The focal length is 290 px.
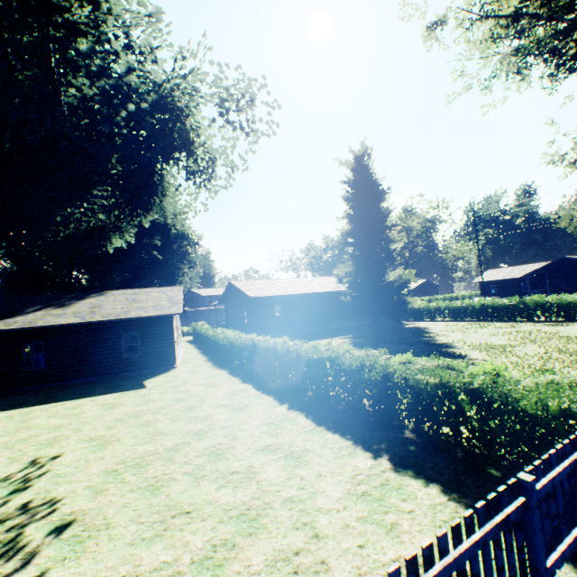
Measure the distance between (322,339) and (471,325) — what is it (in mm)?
13489

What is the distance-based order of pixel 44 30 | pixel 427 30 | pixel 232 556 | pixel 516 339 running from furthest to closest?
pixel 516 339 > pixel 427 30 > pixel 44 30 > pixel 232 556

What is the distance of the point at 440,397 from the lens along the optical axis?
6.26 metres

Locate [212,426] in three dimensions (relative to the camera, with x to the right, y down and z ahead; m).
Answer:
(-2.30, 4.18, 8.72)

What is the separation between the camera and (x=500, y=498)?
2891 mm

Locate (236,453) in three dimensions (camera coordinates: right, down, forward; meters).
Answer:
(-1.25, 3.98, 6.94)

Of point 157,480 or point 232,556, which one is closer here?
point 232,556

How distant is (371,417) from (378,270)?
77.4 ft

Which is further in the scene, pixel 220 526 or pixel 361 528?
pixel 220 526

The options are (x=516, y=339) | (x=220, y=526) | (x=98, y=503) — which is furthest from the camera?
(x=516, y=339)

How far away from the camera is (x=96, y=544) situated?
178 inches

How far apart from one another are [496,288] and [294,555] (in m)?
64.6

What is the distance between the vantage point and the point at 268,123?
1580 centimetres

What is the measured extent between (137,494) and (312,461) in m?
3.57

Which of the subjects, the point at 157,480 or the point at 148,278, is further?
the point at 148,278

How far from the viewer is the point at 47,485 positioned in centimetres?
634

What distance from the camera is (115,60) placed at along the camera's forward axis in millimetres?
9281

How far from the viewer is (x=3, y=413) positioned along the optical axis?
12.3 metres

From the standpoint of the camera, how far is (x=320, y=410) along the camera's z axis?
30.2 ft

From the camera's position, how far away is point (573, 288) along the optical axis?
149 ft

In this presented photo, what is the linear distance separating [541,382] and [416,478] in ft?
9.08

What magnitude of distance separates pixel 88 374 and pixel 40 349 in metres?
8.32

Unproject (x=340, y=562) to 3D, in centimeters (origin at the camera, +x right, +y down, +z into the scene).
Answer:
(69, 362, 382)
